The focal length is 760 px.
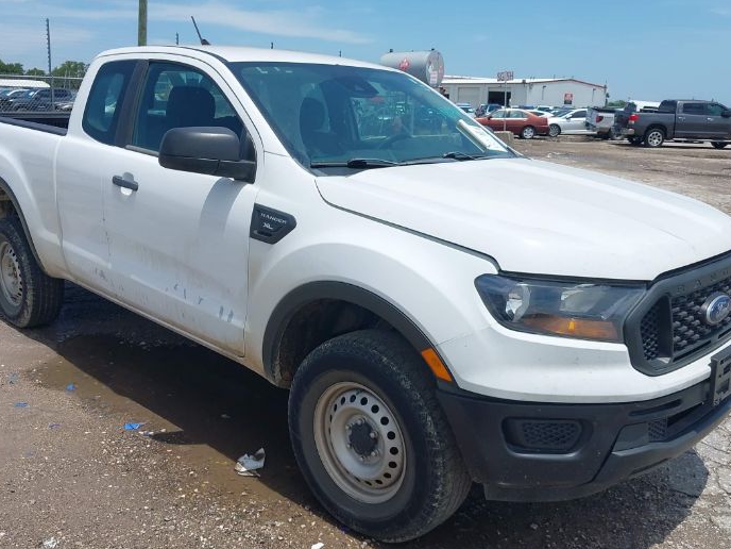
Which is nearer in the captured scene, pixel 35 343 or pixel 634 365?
pixel 634 365

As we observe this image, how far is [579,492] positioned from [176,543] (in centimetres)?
158

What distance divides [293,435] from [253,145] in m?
1.30

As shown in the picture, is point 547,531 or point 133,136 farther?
point 133,136

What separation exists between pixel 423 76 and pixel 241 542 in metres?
13.6

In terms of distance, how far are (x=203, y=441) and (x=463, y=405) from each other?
6.05 feet

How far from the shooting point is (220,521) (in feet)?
10.4

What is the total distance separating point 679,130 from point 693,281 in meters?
29.6

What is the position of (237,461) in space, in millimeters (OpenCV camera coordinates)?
(-629, 916, 3714)

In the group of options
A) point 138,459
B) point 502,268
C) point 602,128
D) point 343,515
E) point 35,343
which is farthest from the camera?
point 602,128

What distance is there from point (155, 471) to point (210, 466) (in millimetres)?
258

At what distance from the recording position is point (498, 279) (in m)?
2.55

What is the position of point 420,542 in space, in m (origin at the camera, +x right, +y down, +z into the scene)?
(0.22, 1.09, 3.09)

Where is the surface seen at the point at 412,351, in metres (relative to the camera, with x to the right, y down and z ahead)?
(0.17, 0.28, 2.78)

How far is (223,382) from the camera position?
4.73 m

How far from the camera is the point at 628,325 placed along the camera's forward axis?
2533 mm

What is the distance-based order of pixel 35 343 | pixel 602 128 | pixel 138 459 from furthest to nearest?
pixel 602 128 > pixel 35 343 > pixel 138 459

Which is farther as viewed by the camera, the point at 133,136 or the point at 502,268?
the point at 133,136

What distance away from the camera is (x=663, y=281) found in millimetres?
2661

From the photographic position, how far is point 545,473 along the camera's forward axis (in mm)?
2605

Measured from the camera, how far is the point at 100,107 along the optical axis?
4.47 metres

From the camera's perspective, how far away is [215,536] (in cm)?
307

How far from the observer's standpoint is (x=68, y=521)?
3148 mm
